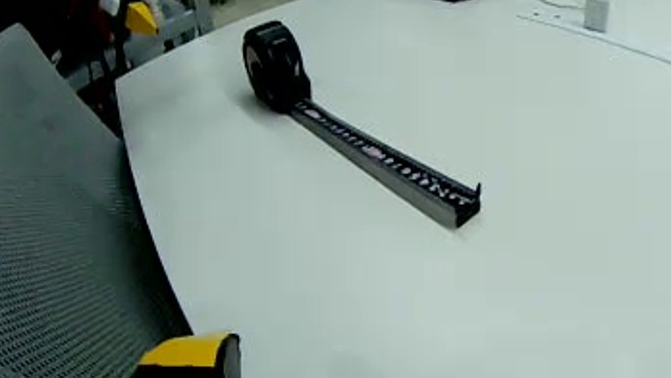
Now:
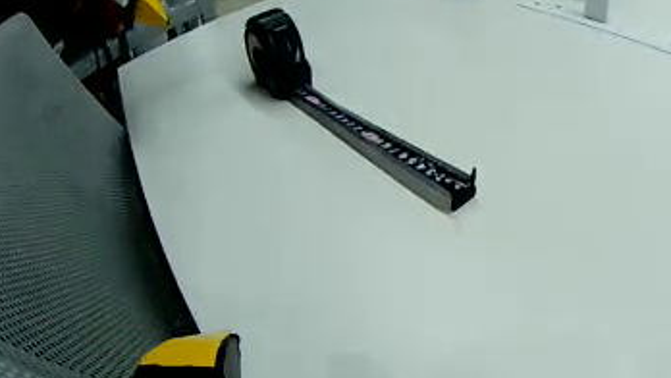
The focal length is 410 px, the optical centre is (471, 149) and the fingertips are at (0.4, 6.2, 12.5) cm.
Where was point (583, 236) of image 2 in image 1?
[587, 247]
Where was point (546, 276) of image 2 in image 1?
[551, 289]
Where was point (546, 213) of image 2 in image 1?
[550, 225]
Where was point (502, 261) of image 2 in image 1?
[507, 274]
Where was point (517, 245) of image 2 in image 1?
[522, 258]
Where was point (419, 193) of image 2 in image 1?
[422, 208]
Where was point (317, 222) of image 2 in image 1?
[318, 238]
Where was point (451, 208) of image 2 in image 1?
[455, 224]
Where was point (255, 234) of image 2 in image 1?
[255, 249]
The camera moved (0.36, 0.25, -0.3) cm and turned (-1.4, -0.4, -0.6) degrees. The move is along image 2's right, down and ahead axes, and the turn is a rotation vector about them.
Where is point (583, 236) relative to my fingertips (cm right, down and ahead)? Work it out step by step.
Same point in image 1: (587, 247)
Lens distortion: small
With the camera's turn undone = (587, 247) rotated by (1.4, 0.4, 0.6) degrees = (588, 238)
Shift in x = 588 − 583 = 5 px, too small to triangulate
Depth ≈ 26.1 cm
Right of the camera ≈ 7.4 cm
Down from the camera ≈ 5.8 cm
Offset = (right, down, depth) − fingertips = (7.4, 5.8, 26.1) − (0.4, 6.2, 12.5) = (7.0, -0.4, 13.6) cm
Between the fingers? no
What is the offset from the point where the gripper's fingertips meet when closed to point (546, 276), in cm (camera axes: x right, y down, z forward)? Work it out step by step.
Same point in image 1: (551, 289)
Lens distortion: small
With the camera's turn undone = (551, 289) rotated by (1.4, 0.4, 0.6) degrees = (552, 279)
Shift in x = 552 − 546 = 6 px, too small to triangulate
Depth ≈ 23.6 cm
Right of the camera ≈ 4.5 cm
Down from the camera ≈ 7.7 cm
Offset = (right, down, depth) − fingertips = (4.5, 7.7, 23.6) − (0.4, 6.2, 12.5) = (4.1, 1.5, 11.1) cm
Between the fingers? no
